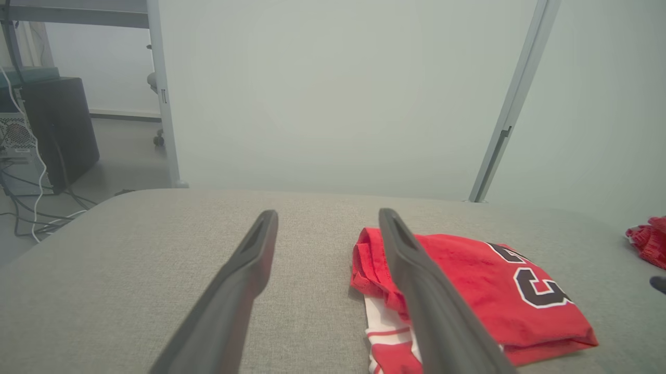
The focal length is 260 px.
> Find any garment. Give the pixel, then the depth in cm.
<483, 291>, 24.8cm
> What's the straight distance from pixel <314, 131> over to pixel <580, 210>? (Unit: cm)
I'd say 104.9cm.
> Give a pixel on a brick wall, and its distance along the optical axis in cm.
I can't answer that: there isn't a brick wall in the photo.
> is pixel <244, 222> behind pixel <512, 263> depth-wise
Yes.
